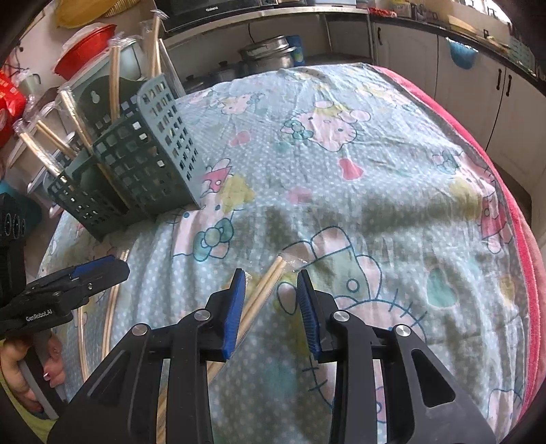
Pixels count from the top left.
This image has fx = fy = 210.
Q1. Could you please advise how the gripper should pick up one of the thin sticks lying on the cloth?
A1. Close the fingers gently around the middle of the stick, taking care not to pinch the cloth beneath it.

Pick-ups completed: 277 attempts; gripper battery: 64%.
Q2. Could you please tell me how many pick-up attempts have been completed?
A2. 277 attempts.

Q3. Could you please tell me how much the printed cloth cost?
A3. I'm sorry, but the photo doesn't show what the cloth cost, so I can't tell.

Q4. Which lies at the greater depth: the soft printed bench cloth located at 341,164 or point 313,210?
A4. soft printed bench cloth located at 341,164

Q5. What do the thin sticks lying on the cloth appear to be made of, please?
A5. Probably wood or bamboo.

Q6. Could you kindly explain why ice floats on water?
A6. Ice floats because water expands as it freezes, making ice less dense than liquid water.

